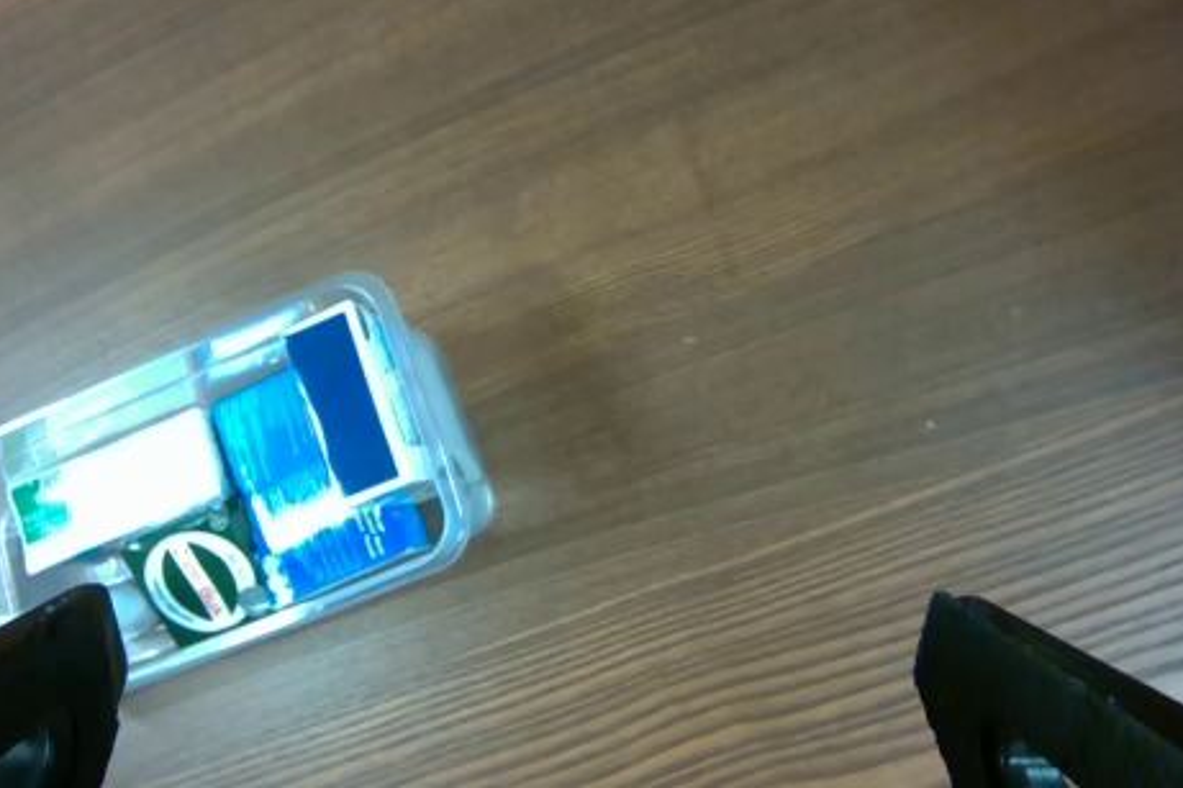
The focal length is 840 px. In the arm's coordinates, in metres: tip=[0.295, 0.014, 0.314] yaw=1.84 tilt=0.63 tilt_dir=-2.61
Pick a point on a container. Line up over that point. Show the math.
Container: at (152, 491)
Spot straight below the gripper: (666, 506)
Gap right in the image ≈ -0.264 m
Gap up in the image ≈ 0.003 m
Image right, in the arm's axes = (cos(yaw), sin(yaw)) = (cos(1.84), sin(1.84)) = (-0.266, 0.964)
Image up, in the arm's axes = (-sin(yaw), cos(yaw)) = (-0.964, -0.266)
Move = gap right * image right + gap up * image up = -0.264 * (-0.266, 0.964) + 0.003 * (-0.964, -0.266) = (0.067, -0.255) m
Target = tip + move = (0.295, 0.014) + (0.067, -0.255) = (0.362, -0.241) m
Length of the move = sqrt(0.067^2 + (-0.255)^2) = 0.264 m
Already lined up (within 0.02 m)? 0.264 >= 0.02, so no
